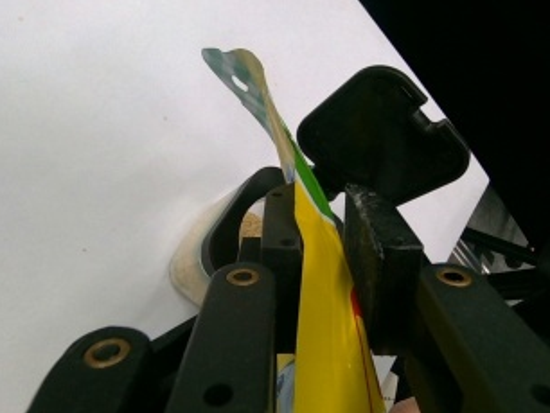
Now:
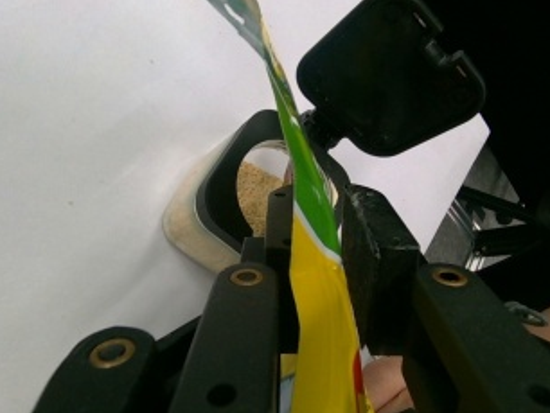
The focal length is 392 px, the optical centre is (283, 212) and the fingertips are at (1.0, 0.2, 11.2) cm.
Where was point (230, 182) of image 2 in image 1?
[234, 234]
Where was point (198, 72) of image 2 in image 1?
[207, 130]
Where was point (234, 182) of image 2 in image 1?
[237, 234]
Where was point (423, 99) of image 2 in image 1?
[413, 160]
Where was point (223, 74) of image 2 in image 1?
[230, 132]
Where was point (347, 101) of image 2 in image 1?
[344, 159]
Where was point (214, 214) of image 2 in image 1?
[217, 264]
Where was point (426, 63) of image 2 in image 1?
[414, 129]
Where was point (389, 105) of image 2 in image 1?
[382, 163]
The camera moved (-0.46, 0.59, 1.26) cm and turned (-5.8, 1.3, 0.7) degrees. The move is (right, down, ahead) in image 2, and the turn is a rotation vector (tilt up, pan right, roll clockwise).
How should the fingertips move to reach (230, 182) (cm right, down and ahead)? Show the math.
In image 1: (234, 234)
Lens distortion: small
With the camera's turn undone = (234, 234) rotated by (5.8, -1.3, -0.7) degrees = (225, 195)
Disparity in y = 195 - 182 = 13 px
Pixels from centre = 195 - 212 = -17 px
Depth = (focal length * move down - pixels from centre * move ahead) / disparity = (392 * 0.59 - (-17) * 1.26) / 13 = (231.28 - (-21.42)) / 13 = 252.7 / 13 = 19.4 cm
Right of the camera = (x - centre x) * depth / focal length = (230 - 283) * 19.4 / 392 = -2.6 cm
Down from the camera = (y - centre y) * depth / focal length = (182 - 212) * 19.4 / 392 = -1.5 cm
Offset = (right, down, depth) - fingertips = (-2.6, -1.5, 19.4) - (1.0, 0.2, 11.2) = (-3.6, -1.7, 8.2) cm
Between the fingers? no
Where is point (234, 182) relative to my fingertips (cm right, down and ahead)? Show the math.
In image 1: (237, 234)
Lens distortion: small
With the camera's turn undone = (237, 234) rotated by (5.8, -1.3, -0.7) degrees = (228, 195)
Disparity in y = 195 - 182 = 13 px
Pixels from centre = 195 - 212 = -17 px
Depth = (focal length * move down - pixels from centre * move ahead) / disparity = (392 * 0.59 - (-17) * 1.26) / 13 = (231.28 - (-21.42)) / 13 = 252.7 / 13 = 19.4 cm
Right of the camera = (x - centre x) * depth / focal length = (234 - 283) * 19.4 / 392 = -2.4 cm
Down from the camera = (y - centre y) * depth / focal length = (182 - 212) * 19.4 / 392 = -1.5 cm
Offset = (right, down, depth) - fingertips = (-2.4, -1.5, 19.4) - (1.0, 0.2, 11.2) = (-3.4, -1.7, 8.2) cm
Between the fingers? no
